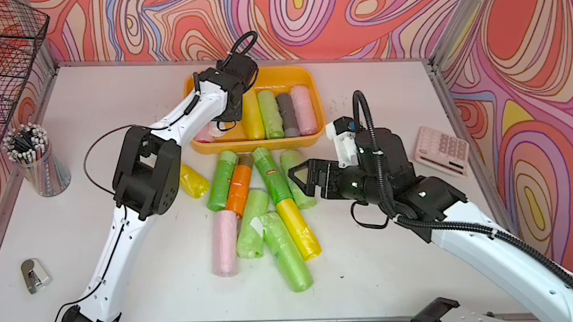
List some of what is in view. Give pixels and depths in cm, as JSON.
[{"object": "dark grey trash bag roll", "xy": [289, 122], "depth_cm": 104.1}, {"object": "pink trash bag roll", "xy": [226, 223], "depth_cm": 86.8}, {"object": "orange trash bag roll", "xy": [236, 202], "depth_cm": 91.8}, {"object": "pencil holder cup with pencils", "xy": [27, 145], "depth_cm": 87.2}, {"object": "small metal clip", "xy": [31, 270], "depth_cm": 82.0}, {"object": "large green trash bag roll", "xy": [292, 266], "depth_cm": 81.4}]
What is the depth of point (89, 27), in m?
1.153
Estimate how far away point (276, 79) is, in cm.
109.5
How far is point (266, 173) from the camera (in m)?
0.944
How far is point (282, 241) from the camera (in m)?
0.842
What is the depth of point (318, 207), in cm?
93.6
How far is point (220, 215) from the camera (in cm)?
88.1
